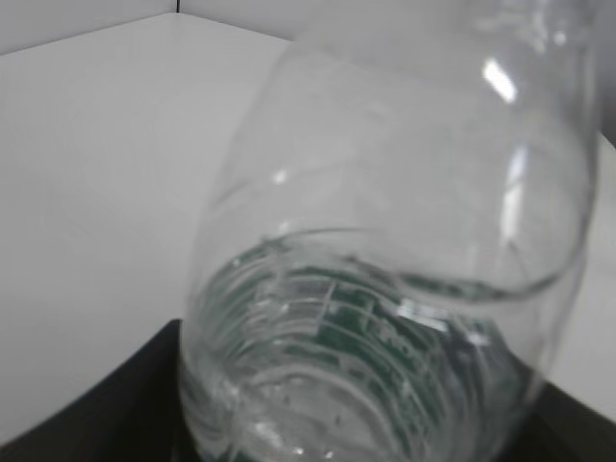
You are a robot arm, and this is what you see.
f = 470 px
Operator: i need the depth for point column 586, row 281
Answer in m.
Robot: 0.286m
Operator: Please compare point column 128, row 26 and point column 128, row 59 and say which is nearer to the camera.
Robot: point column 128, row 59
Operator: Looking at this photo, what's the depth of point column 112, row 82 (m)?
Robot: 0.402m
